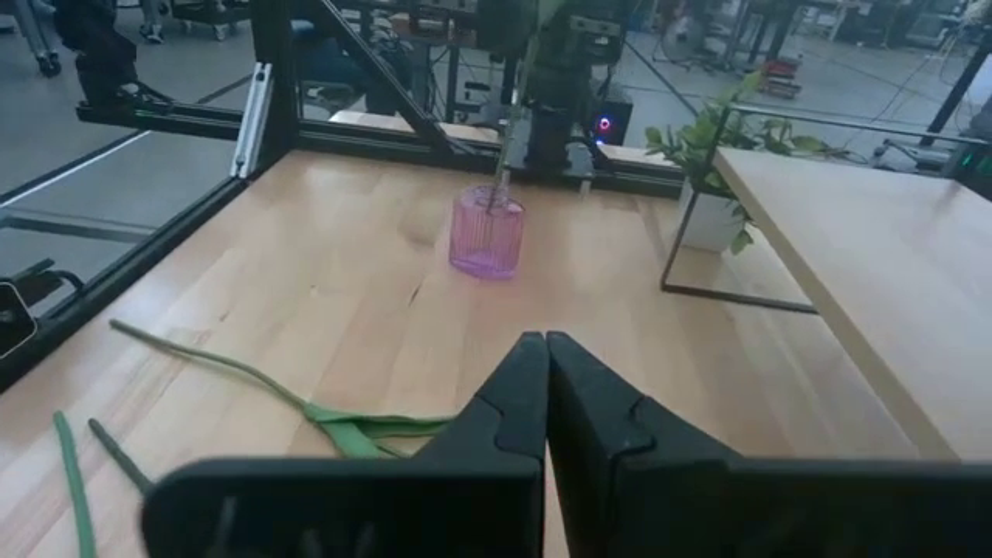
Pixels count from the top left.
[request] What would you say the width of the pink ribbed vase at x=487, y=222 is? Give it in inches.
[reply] roughly 2.6 in
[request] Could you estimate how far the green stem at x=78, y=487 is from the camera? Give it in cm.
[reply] Close to 26.2 cm.
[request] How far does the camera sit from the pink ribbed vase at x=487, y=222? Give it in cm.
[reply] 45.1 cm.
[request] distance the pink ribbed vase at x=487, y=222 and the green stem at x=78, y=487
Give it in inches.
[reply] About 12.8 in, straight-line.
